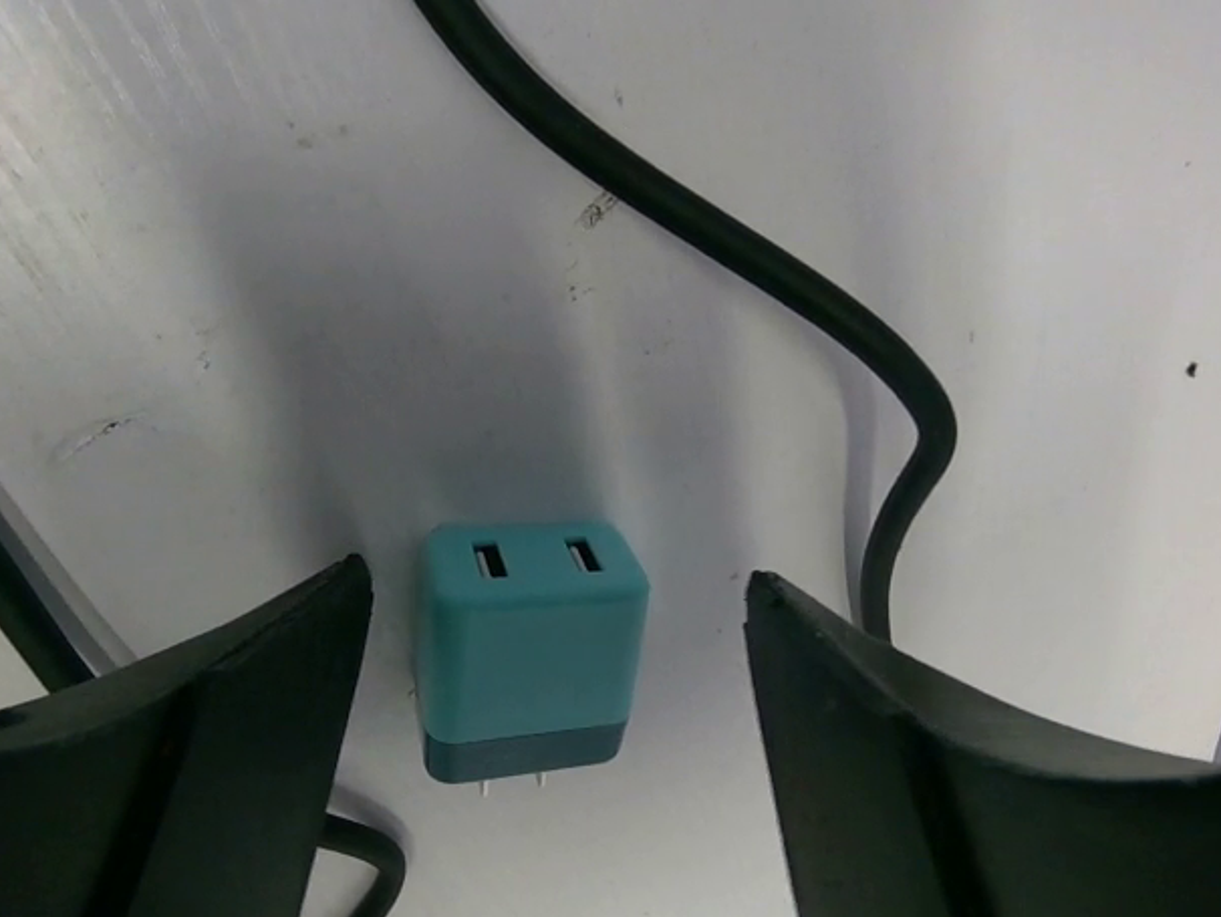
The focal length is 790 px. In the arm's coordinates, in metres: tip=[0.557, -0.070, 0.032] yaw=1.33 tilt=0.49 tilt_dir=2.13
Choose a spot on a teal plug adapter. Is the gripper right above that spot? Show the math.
Teal plug adapter: at (534, 645)
Spot straight below the gripper: (556, 582)
Error right in the image ≈ -0.009 m
Error up in the image ≈ -0.003 m
Image right, in the arm's axes = (cos(yaw), sin(yaw)) = (cos(1.33), sin(1.33)) = (0.238, 0.971)
Image up, in the arm's axes = (-sin(yaw), cos(yaw)) = (-0.971, 0.238)
Move = error right × image right + error up × image up = -0.009 × (0.238, 0.971) + (-0.003) × (-0.971, 0.238) = (0.001, -0.009) m
New position = tip + move = (0.557, -0.070) + (0.001, -0.009) = (0.558, -0.079) m
Length of the move = √(0.001² + (-0.009)²) = 0.009 m
Lined up (within 0.02 m)? 0.009 < 0.02, so yes
